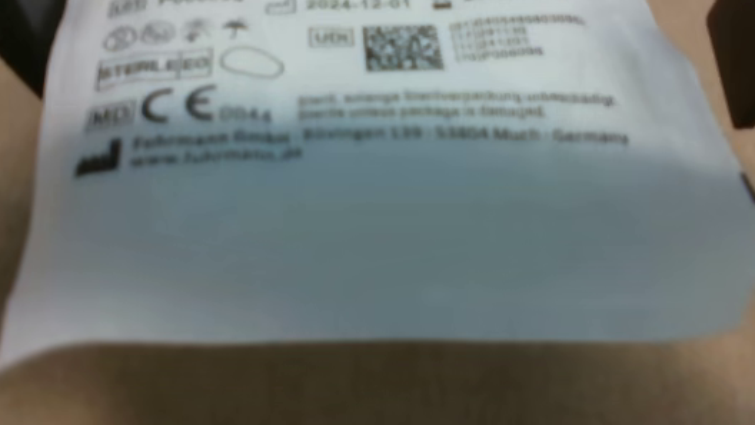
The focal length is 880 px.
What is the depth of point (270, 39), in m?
0.094
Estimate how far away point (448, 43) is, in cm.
9.4
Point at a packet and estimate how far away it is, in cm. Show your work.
Position in the image: (363, 99)
Edge pixels: (45, 102), (693, 74)
Size in pixels = sqrt((693 - 45)^2 + (102 - 74)^2) = 649 px
Actual size ≈ 6.9 cm
Distance = focal length * actual size / size in pixels = 880 * 6.9 / 649 = 9.4 cm
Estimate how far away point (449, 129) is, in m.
0.086
